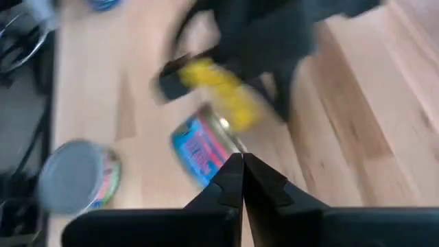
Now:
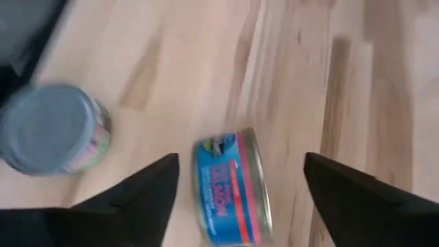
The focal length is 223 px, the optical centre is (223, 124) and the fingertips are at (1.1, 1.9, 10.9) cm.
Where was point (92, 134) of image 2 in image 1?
[103, 167]
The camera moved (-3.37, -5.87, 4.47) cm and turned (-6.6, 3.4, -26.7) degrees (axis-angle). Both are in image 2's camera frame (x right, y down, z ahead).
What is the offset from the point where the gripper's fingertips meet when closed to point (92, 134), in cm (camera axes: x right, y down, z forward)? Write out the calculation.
Match in image 1: (103, 167)
Lens distortion: small
Corrected for the turn = (103, 167) rotated by (6.6, -3.4, 26.7) degrees = (85, 80)
Parallax in y = 80 - 134 = -54 px
Pixels from centre = 80 - 124 = -44 px
Depth = (focal length · move down - pixels from centre · move ahead) / parallax = (223 · (-5.87) - (-44) · 4.47) / (-54) = (-1309.01 - (-196.68)) / (-54) = -1112.33 / (-54) = 20.6 cm
Right of the camera ≈ -12.3 cm
Down from the camera ≈ 1.0 cm
From the fingertips = (right, down, depth) - fingertips = (-12.3, 1.0, 20.6) - (1.1, 1.9, 10.9) = (-13.4, -0.9, 9.7) cm
Between the fingers? no
